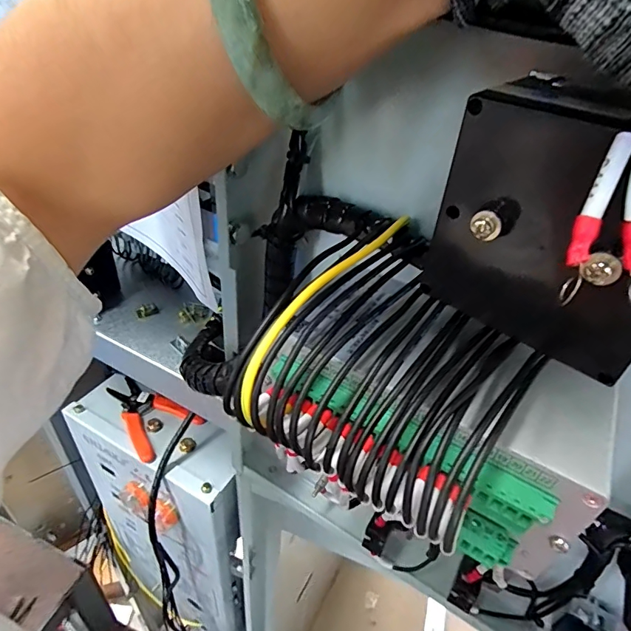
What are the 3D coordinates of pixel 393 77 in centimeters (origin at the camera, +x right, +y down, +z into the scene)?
(3.3, -10.2, 18.3)

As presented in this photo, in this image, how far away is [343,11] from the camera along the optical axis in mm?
114

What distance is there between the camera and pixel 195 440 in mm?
584

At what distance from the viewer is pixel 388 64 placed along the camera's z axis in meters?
0.179

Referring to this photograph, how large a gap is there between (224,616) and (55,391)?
2.600 ft

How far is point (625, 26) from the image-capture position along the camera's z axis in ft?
0.285

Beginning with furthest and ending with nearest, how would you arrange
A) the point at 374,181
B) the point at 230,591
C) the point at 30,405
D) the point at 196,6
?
the point at 230,591, the point at 374,181, the point at 30,405, the point at 196,6

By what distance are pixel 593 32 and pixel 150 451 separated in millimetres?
593

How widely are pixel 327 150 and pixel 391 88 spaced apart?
0.045 meters

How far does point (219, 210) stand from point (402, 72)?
0.123 metres

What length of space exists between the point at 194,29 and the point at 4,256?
0.348 feet

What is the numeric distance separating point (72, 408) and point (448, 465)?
0.592 m

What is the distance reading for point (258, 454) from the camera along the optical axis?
41.0 cm

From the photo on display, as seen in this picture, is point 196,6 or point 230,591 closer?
point 196,6

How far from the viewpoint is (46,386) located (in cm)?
18.5

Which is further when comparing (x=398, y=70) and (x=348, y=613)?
(x=348, y=613)

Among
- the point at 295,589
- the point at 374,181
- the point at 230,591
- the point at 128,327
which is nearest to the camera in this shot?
the point at 374,181

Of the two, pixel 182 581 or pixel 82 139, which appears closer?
pixel 82 139

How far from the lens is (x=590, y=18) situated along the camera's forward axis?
0.300ft

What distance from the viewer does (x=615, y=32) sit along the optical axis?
0.089 metres

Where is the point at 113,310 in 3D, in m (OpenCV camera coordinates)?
(-0.247, -0.006, 0.524)

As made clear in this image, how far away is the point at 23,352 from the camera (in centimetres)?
17.0

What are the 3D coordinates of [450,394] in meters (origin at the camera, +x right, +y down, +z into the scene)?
(0.055, 0.032, 0.175)
